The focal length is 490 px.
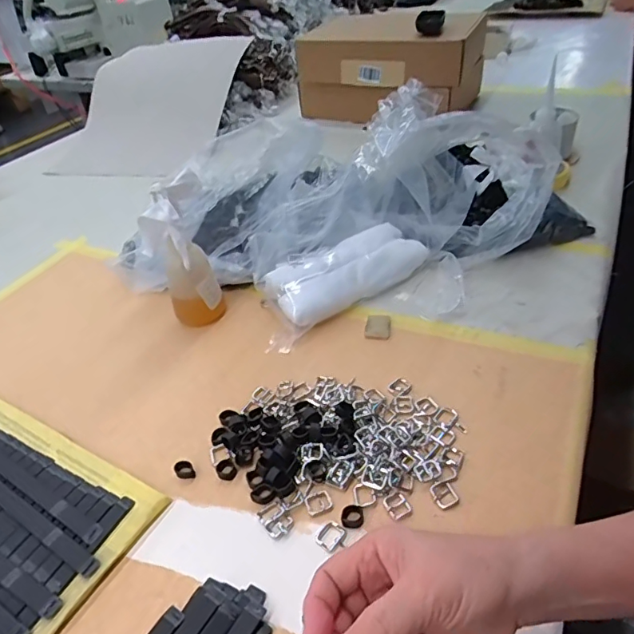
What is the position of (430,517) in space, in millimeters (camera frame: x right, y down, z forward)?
(95, 167, 409)

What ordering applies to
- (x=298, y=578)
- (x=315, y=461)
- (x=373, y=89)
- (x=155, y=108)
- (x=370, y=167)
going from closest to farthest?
1. (x=298, y=578)
2. (x=315, y=461)
3. (x=370, y=167)
4. (x=373, y=89)
5. (x=155, y=108)

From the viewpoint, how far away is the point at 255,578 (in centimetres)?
38.7

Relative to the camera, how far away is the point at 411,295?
0.636 metres

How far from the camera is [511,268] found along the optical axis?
0.653 m

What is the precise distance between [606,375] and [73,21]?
7.591 ft

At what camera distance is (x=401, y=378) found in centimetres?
53.1

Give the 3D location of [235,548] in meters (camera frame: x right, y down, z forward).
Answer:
(-0.068, 0.192, 0.408)

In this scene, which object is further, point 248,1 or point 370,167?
point 248,1

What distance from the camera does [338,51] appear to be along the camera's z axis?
1049 mm

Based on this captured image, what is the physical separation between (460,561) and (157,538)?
0.265 m

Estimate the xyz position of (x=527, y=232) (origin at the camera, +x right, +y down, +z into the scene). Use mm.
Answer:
(277, -111, 647)

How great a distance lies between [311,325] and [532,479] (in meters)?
0.301

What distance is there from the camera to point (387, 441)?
1.508ft

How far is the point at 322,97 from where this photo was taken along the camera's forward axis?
1149 mm

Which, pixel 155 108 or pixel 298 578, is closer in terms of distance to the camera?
pixel 298 578

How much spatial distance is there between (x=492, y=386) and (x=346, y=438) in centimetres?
16.8

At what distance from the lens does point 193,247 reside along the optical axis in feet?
1.998

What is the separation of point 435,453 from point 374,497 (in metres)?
0.072

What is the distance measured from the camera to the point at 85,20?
2.027 meters

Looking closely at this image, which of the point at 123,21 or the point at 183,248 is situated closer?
the point at 183,248

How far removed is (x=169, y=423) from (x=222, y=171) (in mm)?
512

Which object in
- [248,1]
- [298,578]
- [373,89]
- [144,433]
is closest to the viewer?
[298,578]
